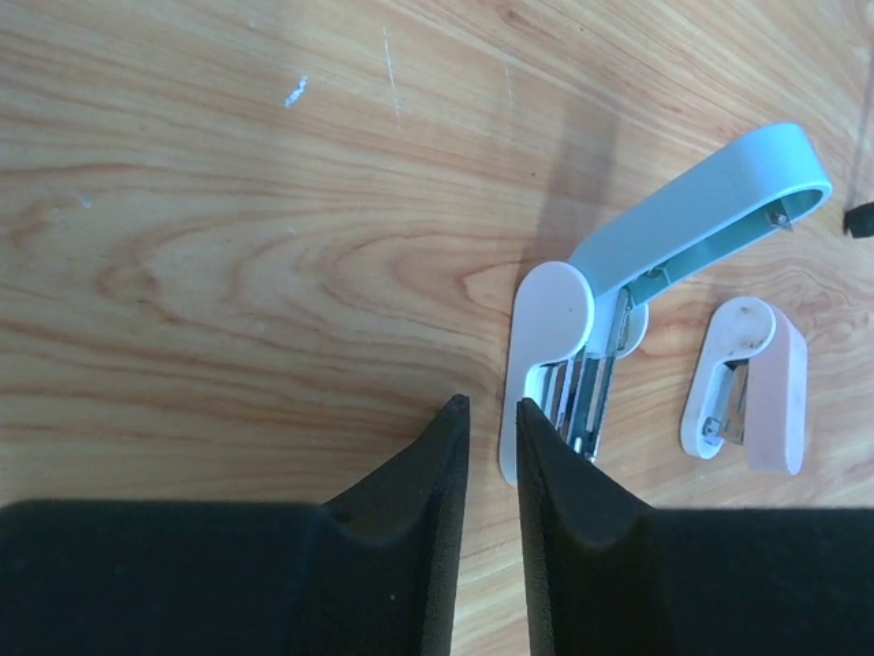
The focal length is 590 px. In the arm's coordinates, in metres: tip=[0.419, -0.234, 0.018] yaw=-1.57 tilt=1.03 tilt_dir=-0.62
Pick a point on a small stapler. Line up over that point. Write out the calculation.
Small stapler: pixel (757, 185)
Spot straight below the gripper: (467, 401)
Gap right in the image ~ 0.015 m
Gap up in the image ~ 0.052 m
Image right, in the arm's axes = (cos(yaw), sin(yaw)) = (cos(-1.57), sin(-1.57)) = (0.001, -1.000)
Image up, in the arm's axes = (-sin(yaw), cos(yaw)) = (1.000, 0.001)
Move = gap right * image right + gap up * image up = 0.015 * (0.001, -1.000) + 0.052 * (1.000, 0.001) = (0.052, -0.015) m
New position = tip + move = (0.419, -0.234) + (0.052, -0.015) = (0.471, -0.249) m
Length of the move = sqrt(0.052**2 + (-0.015)**2) = 0.054 m
Lined up to begin with (within 0.02 m)? 0.054 >= 0.02, so no
